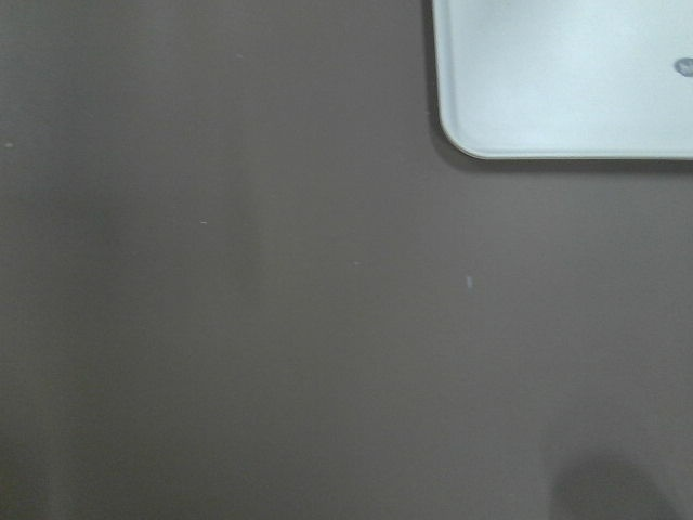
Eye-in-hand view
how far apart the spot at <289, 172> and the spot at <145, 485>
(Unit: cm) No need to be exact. 23cm
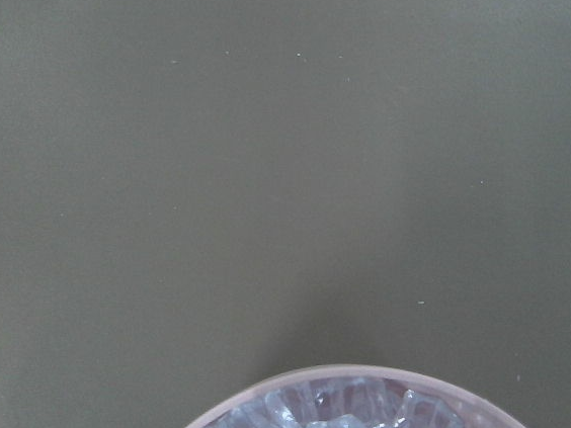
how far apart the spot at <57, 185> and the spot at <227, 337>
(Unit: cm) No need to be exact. 13cm
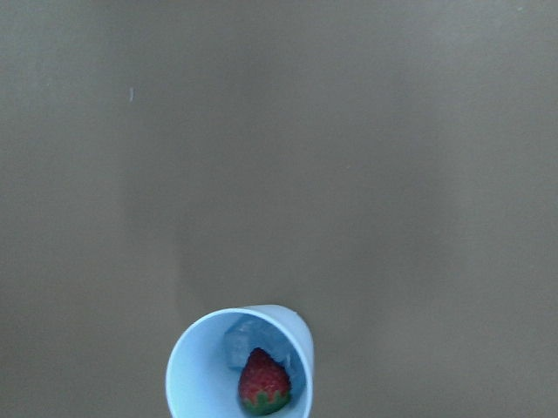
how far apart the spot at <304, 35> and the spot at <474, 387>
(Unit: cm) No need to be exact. 26cm
